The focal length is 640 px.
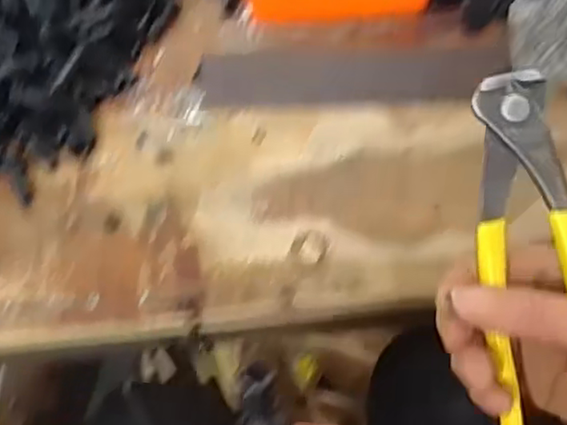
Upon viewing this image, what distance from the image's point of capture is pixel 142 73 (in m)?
0.51

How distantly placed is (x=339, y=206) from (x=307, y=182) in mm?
31

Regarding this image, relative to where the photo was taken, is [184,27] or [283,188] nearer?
[283,188]

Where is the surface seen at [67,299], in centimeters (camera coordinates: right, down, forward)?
(-14.4, 5.9, 41.7)

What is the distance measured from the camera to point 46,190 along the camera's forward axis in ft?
1.50

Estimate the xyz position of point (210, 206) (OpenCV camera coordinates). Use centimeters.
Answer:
(-5.2, -0.2, 45.0)

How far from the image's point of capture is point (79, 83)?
1.603 feet

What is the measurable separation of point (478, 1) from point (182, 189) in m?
0.27

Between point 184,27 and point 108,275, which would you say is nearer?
point 108,275

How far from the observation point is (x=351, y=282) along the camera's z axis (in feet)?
1.33

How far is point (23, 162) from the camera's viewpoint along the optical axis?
18.27 inches

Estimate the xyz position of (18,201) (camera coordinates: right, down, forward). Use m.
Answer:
(-0.187, -0.006, 0.452)

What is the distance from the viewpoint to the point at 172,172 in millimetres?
466

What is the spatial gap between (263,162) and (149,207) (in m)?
0.09

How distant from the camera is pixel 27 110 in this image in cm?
47.0

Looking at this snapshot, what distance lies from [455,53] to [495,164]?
0.27 m

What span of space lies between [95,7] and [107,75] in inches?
2.25

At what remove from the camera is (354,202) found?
44.6cm

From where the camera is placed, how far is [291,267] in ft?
1.38
